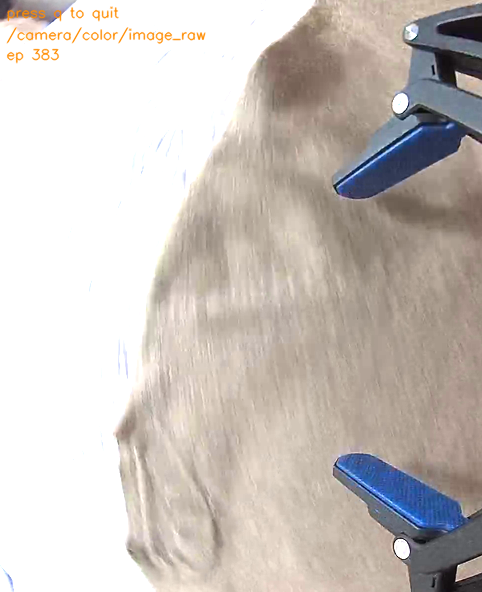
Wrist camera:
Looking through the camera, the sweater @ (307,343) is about 4.6 inches away.
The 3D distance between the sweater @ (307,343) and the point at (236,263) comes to 1.8 inches.
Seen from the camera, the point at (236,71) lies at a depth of 5.5 inches.
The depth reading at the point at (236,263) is 5.1 inches.
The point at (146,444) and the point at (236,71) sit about 8.8 inches from each other.
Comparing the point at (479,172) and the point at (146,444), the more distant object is the point at (146,444).
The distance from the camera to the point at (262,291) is 4.9 inches.
